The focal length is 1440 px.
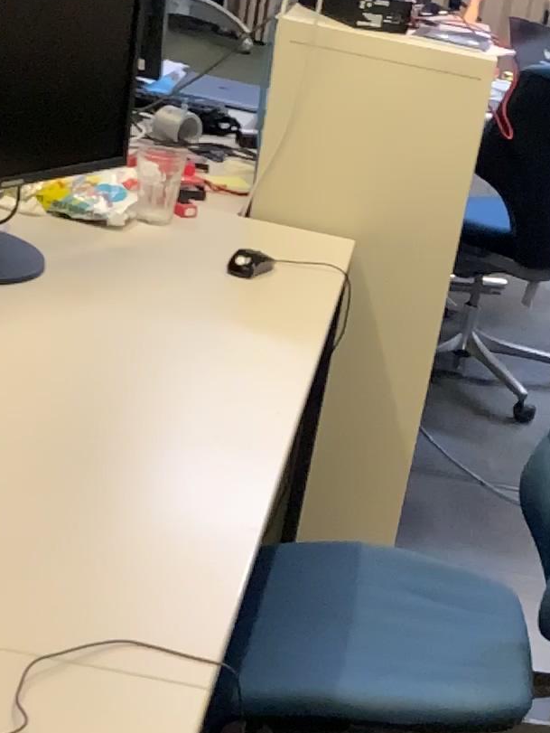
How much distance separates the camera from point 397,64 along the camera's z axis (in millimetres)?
2685

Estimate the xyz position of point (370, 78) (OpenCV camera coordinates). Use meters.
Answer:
(0.18, -0.54, 2.69)

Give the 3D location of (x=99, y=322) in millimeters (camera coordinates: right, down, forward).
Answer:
(-254, -65, 2135)

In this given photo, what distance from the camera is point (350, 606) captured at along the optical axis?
2.05 m

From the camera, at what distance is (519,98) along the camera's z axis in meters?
3.63

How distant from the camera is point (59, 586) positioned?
1.42 m

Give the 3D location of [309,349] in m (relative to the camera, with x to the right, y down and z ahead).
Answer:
(0.05, -0.03, 2.18)

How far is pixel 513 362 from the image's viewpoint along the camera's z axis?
4.50 m

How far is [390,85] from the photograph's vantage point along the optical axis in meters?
2.69

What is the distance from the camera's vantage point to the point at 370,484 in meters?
3.03

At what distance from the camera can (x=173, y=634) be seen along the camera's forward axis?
136cm

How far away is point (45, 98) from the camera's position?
88.6 inches
